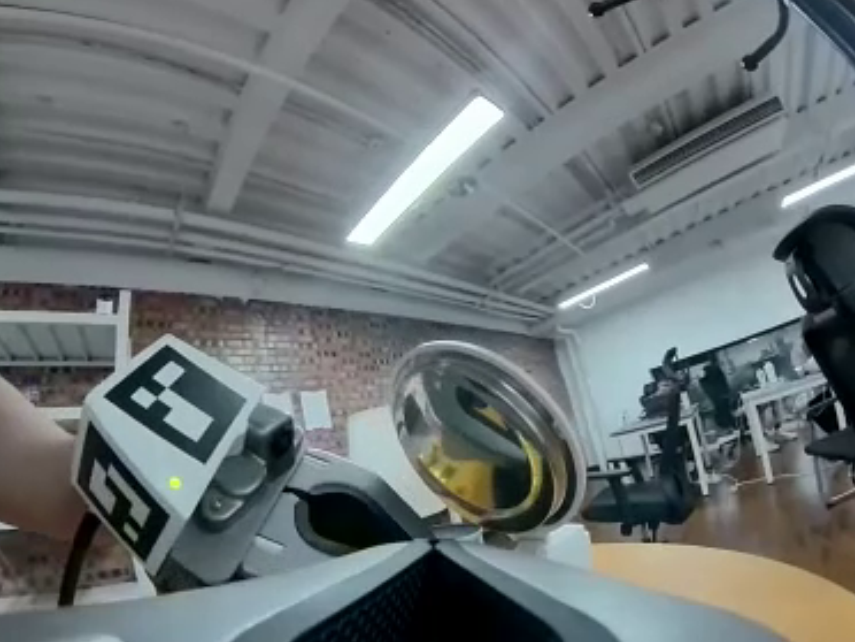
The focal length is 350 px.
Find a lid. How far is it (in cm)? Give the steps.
Pixel: (479, 431)
Opposite edges: (405, 358), (567, 521)
Apparent size = √((567 - 405)² + (521 - 358)²) = 230 px
Real size ≈ 12.9 cm
Depth = focal length × real size / apparent size = 350 × 12.9 / 230 = 19.6 cm
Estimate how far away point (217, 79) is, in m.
1.319
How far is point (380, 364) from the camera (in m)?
3.152
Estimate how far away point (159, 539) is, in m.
0.112
